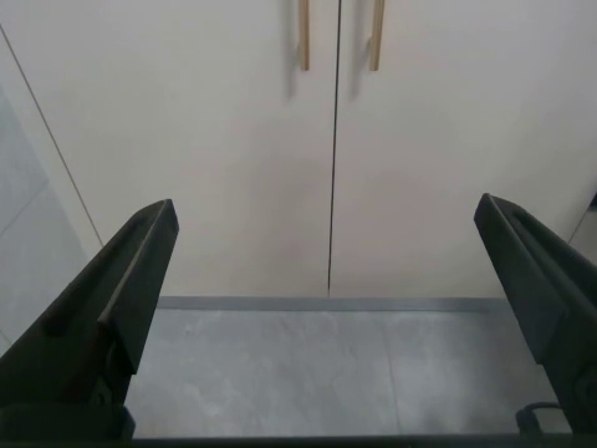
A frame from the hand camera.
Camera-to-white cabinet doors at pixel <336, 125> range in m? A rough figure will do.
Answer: 0.54 meters
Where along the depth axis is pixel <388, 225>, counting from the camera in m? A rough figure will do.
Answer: 0.66 meters
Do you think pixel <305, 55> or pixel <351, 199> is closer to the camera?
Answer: pixel <305, 55>
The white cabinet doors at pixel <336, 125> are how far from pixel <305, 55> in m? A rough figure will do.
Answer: 0.11 meters
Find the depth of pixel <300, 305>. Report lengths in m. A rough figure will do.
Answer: 0.89 meters
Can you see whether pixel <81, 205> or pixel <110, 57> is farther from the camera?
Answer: pixel <81, 205>
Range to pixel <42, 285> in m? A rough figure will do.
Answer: 0.59 meters
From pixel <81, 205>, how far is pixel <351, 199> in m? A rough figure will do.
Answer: 0.42 meters
